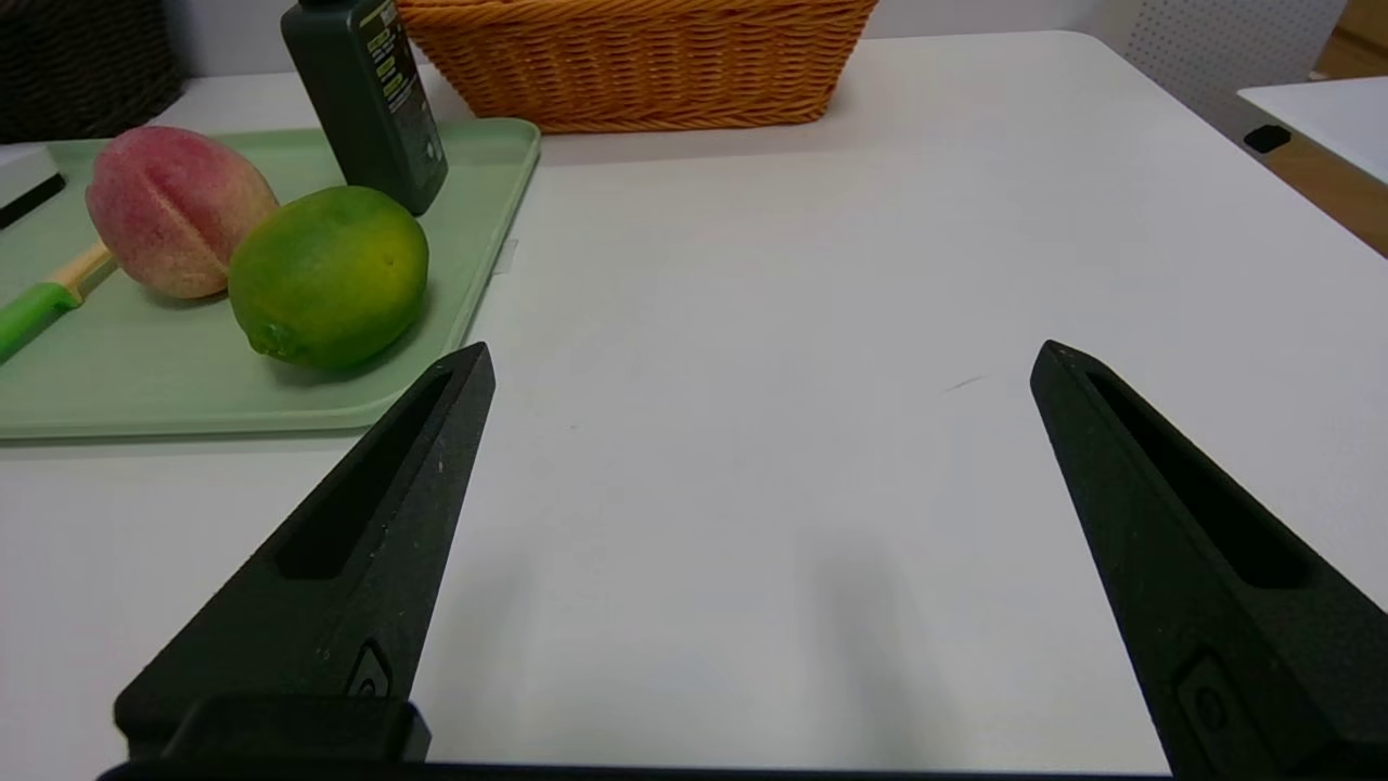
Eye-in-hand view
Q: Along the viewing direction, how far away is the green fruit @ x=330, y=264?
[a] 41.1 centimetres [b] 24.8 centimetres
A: b
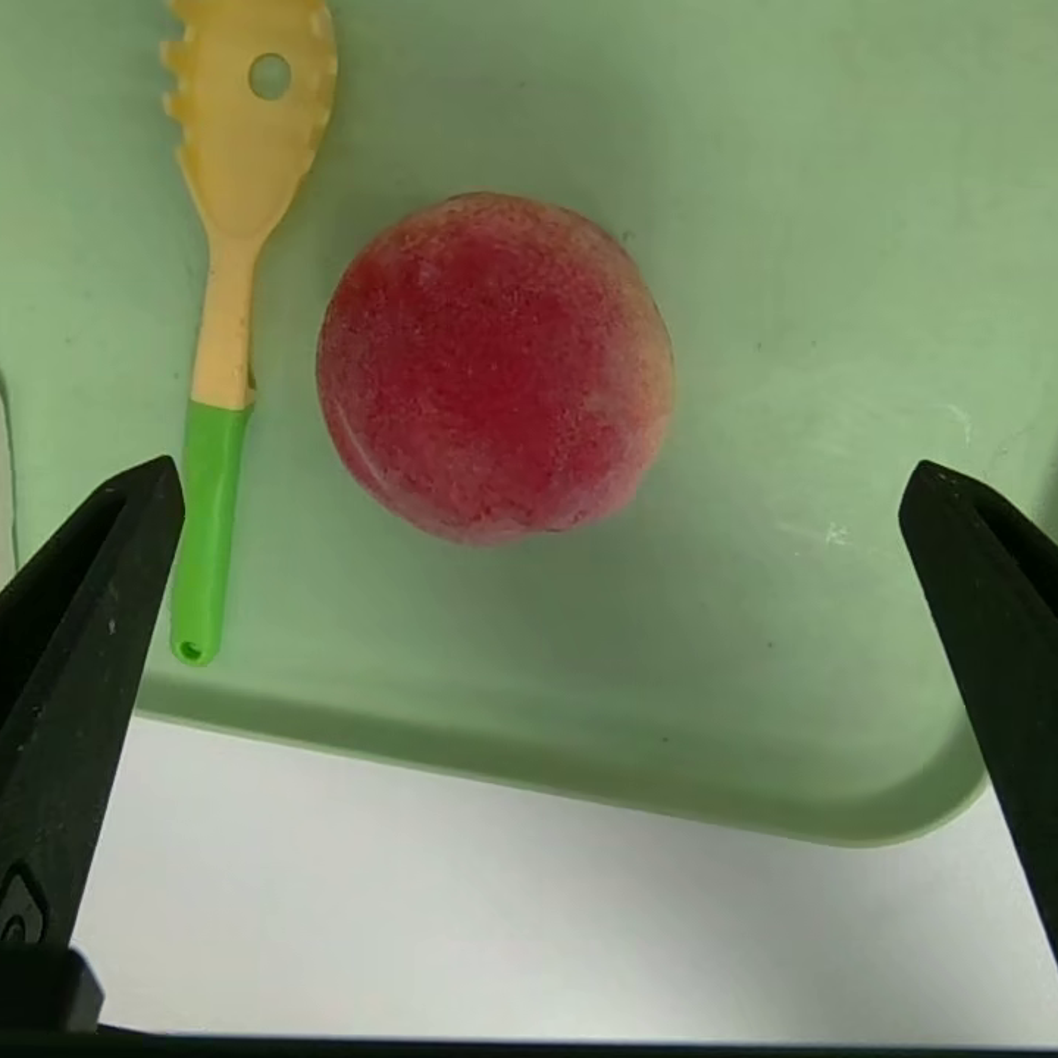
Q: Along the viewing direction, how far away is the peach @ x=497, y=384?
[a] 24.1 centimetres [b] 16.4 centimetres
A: b
